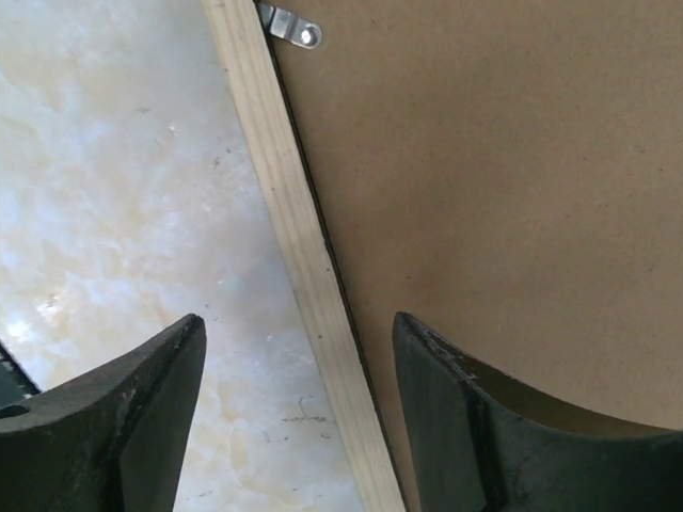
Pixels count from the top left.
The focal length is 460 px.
As far as I can tell, point x=161, y=246 is 167mm from the camera.
In this image, the depth of point x=89, y=21 is roughly 149mm.
Of point x=508, y=324 and point x=415, y=374, the one sitting further away is point x=508, y=324.
The camera is separated from point x=92, y=335 by 176mm.
Seen from the camera, point x=360, y=163 lies at a depth of 153mm.
The distance between the camera and point x=668, y=377 comes out to 176mm.
The segment joining point x=161, y=246 and point x=360, y=163 has a length of 79mm.
